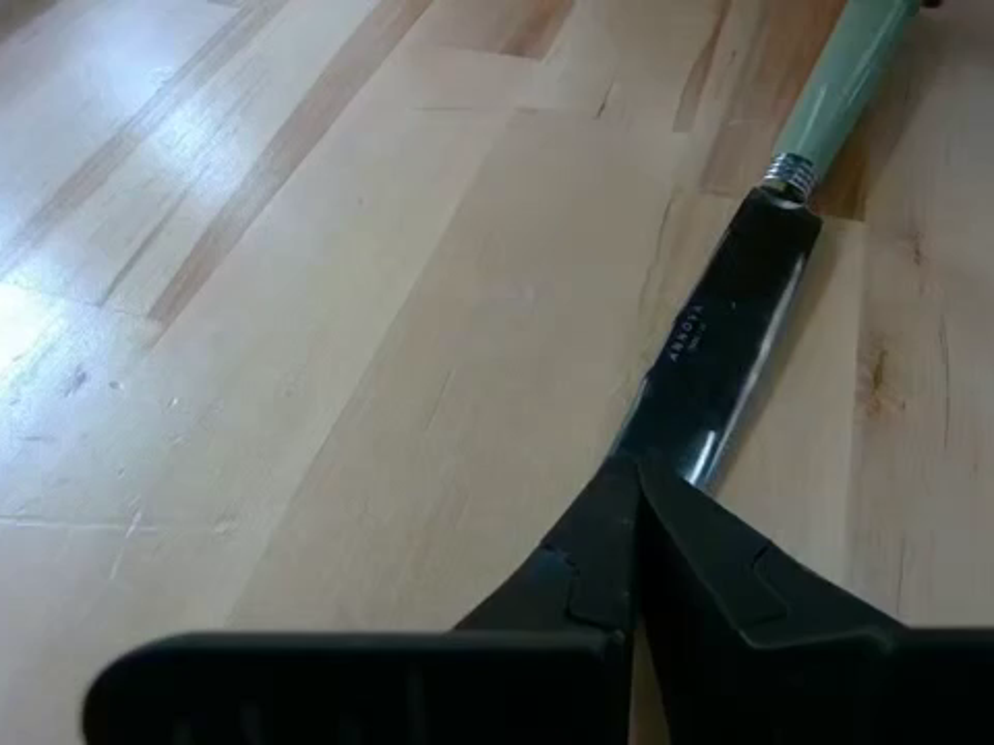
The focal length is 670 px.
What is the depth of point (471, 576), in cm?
10.8
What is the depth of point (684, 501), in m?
0.088
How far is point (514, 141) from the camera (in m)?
0.158
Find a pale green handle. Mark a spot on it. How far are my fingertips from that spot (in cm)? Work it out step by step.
Where the fingertips would meet: pixel (638, 495), depth ~ 11.0 cm
Pale green handle: pixel (845, 75), depth ~ 15.0 cm
Ahead = object depth - fingertip depth = 15.0 - 11.0 = 4.0 cm
Right of the fingertips ~ 5.1 cm
Down from the fingertips ~ -8.7 cm
Total distance = sqrt(ahead**2 + right**2 + down**2) = sqrt(4.0**2 + 5.1**2 + (-8.7)**2) = 10.8 cm
